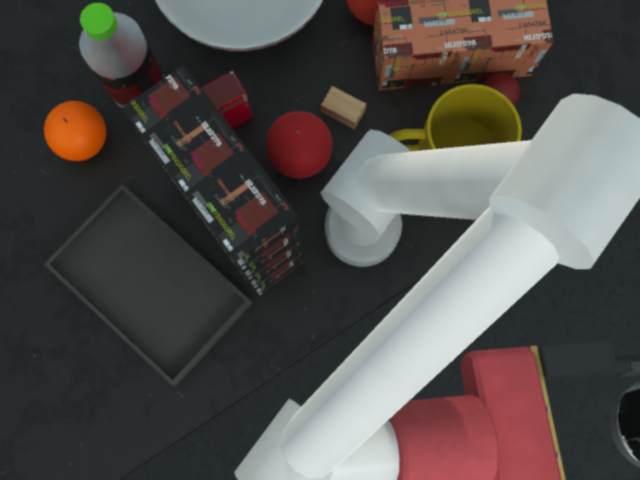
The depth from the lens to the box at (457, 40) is 782 millimeters.
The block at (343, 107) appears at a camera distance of 838 millimeters.
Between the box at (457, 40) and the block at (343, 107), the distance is 136 millimeters.
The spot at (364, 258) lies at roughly 795 millimeters from the camera.
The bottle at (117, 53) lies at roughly 738 millimeters from the camera.
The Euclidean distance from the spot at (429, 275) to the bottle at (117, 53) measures 430 millimeters.
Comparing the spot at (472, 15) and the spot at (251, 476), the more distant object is the spot at (472, 15).
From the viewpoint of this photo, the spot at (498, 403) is 596 millimeters away.
